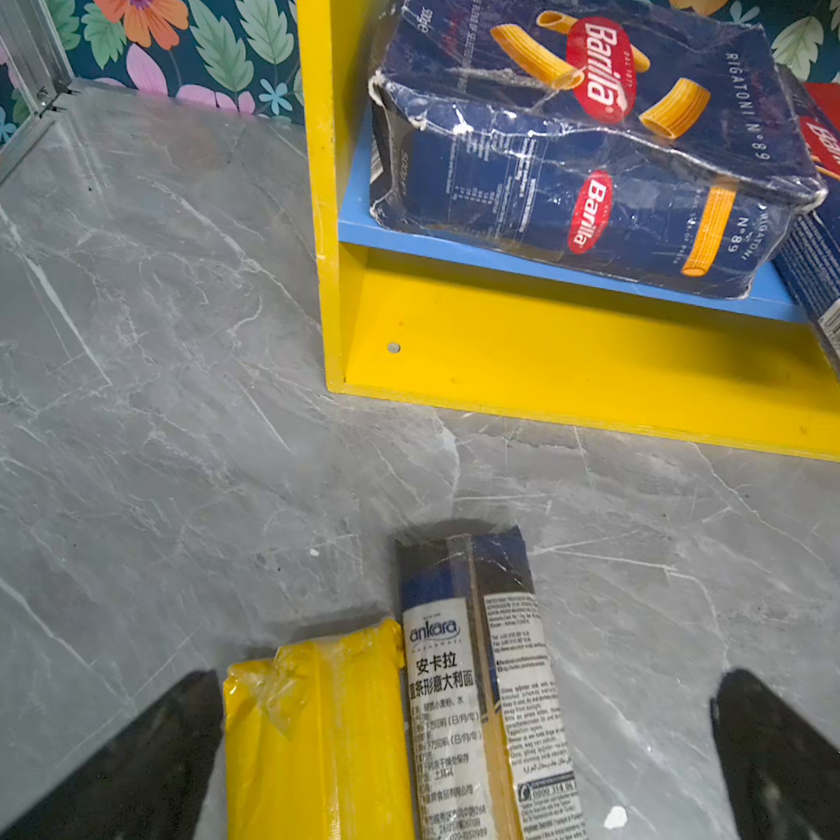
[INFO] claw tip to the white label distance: 184 mm.
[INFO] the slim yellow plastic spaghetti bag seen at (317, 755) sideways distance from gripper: Left by 71 mm.
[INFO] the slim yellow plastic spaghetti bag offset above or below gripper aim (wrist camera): Down by 153 mm.
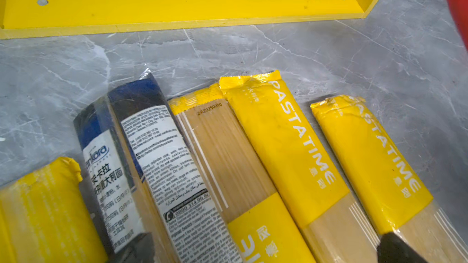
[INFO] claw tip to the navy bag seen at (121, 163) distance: 148 mm.
